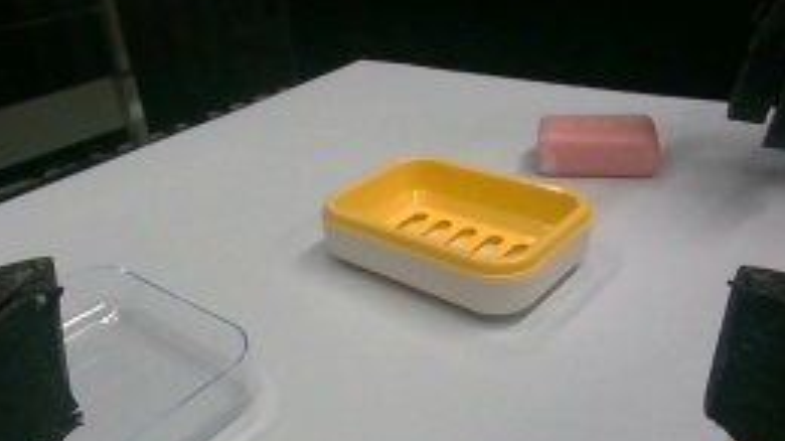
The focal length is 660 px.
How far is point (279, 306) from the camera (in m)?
0.352
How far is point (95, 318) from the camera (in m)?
0.355
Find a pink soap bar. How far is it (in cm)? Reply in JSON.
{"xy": [596, 146], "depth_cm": 43.3}
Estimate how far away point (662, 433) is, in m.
0.250
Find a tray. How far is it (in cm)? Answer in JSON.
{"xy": [475, 234], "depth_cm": 37.4}
